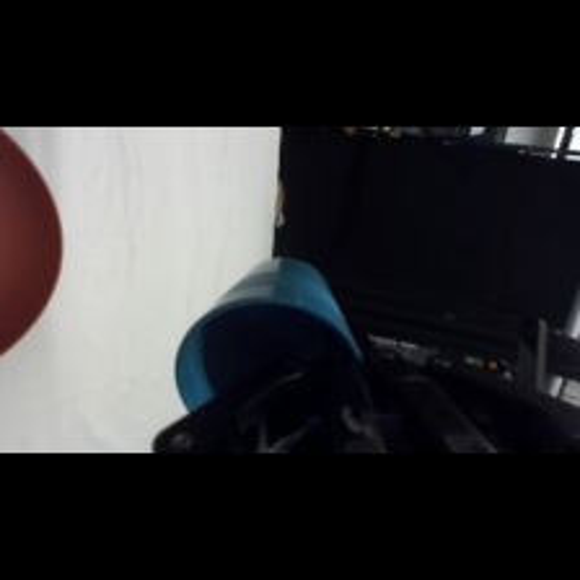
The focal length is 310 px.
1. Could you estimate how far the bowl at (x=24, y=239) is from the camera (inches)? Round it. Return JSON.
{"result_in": 9}
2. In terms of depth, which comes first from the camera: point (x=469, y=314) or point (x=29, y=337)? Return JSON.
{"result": "point (x=29, y=337)"}
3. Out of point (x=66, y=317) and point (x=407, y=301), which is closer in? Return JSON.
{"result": "point (x=66, y=317)"}
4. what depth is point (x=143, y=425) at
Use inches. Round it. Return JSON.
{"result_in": 17}
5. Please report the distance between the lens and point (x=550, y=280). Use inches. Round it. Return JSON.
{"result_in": 40}
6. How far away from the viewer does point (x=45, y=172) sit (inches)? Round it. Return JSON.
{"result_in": 11}
